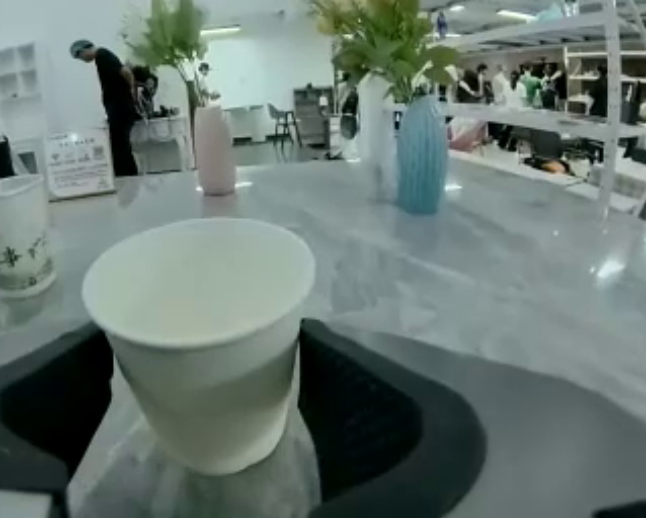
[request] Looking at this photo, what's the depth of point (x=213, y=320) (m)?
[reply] 0.07
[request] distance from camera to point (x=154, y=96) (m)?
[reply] 2.56
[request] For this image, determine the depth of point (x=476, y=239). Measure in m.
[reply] 0.30
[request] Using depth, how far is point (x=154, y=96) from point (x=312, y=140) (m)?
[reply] 2.84
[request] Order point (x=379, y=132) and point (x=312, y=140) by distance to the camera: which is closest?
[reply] point (x=379, y=132)
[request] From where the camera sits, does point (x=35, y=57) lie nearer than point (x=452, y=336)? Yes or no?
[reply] No
